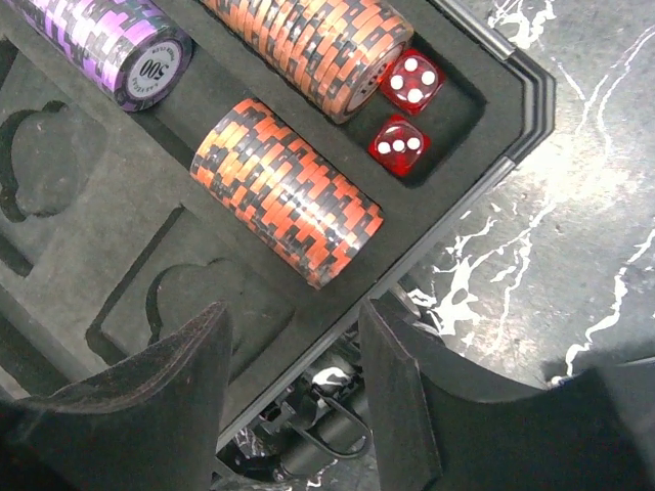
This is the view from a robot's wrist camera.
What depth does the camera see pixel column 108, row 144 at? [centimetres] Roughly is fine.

18

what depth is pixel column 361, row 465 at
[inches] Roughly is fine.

10

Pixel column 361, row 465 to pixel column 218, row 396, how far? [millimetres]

165

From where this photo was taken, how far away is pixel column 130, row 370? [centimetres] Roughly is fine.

8

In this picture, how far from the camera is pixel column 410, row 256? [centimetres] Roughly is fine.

17

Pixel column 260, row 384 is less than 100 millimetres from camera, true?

nope

